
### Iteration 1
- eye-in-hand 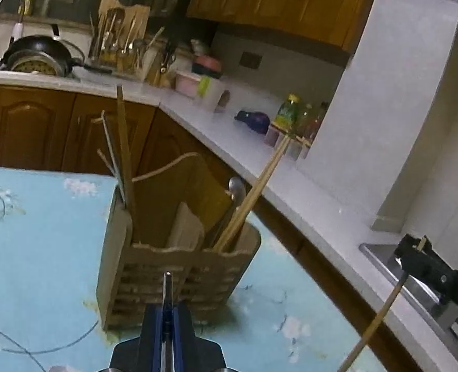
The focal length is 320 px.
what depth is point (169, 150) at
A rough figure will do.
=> 124 centimetres
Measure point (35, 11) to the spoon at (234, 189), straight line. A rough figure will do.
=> 166 centimetres
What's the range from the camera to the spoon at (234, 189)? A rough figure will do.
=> 38 centimetres
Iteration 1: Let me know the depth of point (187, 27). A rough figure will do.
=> 192 centimetres

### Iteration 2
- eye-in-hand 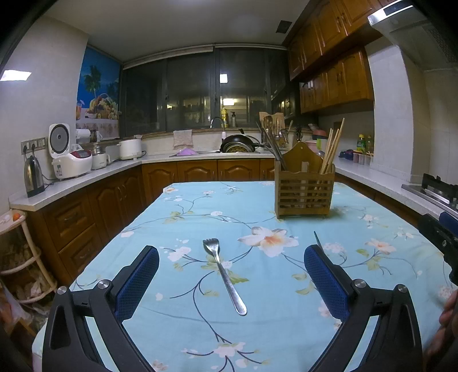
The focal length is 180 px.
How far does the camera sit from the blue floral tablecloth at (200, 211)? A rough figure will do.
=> 49 centimetres
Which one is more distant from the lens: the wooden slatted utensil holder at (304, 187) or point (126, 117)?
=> point (126, 117)
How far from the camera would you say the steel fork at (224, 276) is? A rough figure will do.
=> 26 centimetres
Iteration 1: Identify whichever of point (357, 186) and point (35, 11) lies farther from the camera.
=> point (35, 11)
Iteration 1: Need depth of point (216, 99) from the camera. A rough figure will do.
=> 153 centimetres
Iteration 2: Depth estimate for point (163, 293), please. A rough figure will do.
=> 22 centimetres
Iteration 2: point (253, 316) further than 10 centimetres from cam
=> yes
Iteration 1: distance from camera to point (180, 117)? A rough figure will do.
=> 118 centimetres
